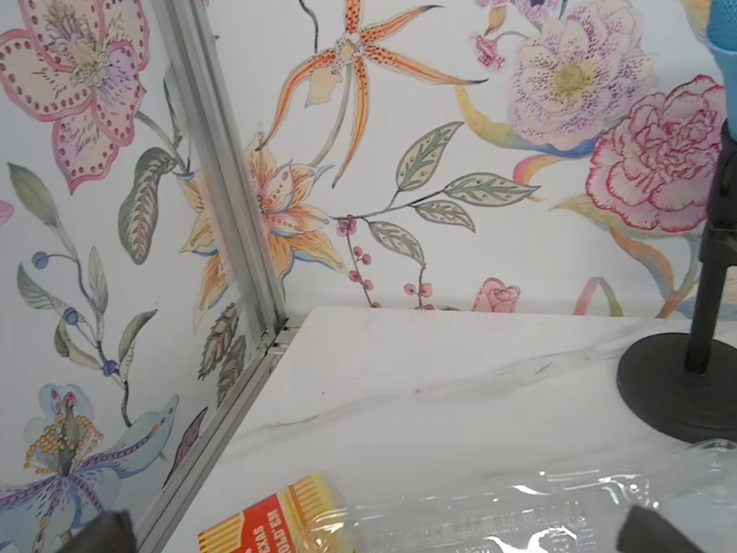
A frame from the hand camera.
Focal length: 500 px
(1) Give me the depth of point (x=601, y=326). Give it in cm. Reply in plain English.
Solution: Point (x=601, y=326) is at a depth of 49.2 centimeters.
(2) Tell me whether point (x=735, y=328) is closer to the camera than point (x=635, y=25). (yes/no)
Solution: no
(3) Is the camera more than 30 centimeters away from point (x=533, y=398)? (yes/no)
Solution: yes
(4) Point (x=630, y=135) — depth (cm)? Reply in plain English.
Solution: The distance from the camera to point (x=630, y=135) is 42.6 centimeters.
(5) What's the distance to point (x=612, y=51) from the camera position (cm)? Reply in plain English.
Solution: The photo places point (x=612, y=51) at a depth of 39.9 centimeters.
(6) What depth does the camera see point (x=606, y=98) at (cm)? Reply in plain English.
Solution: The distance from the camera to point (x=606, y=98) is 41.7 centimeters.
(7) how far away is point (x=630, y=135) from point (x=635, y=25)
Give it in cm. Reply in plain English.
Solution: The segment joining point (x=635, y=25) and point (x=630, y=135) has a length of 8.3 centimeters.
